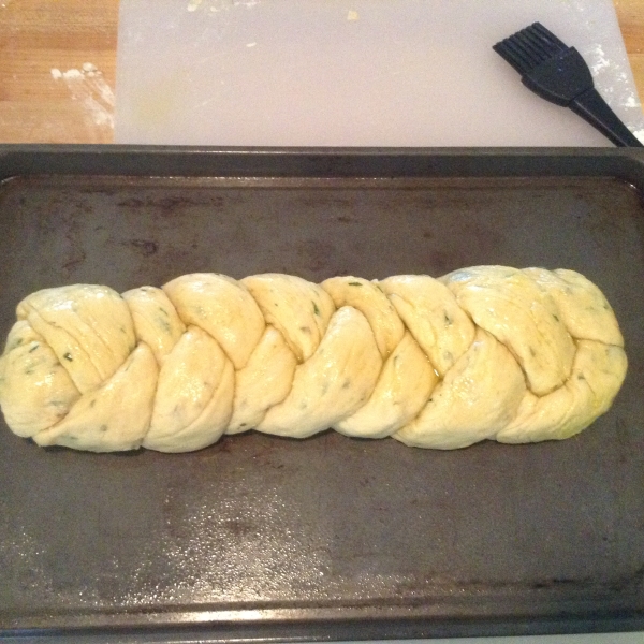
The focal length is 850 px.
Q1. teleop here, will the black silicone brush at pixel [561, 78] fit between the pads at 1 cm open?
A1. no

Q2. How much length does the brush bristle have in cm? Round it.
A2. 4 cm

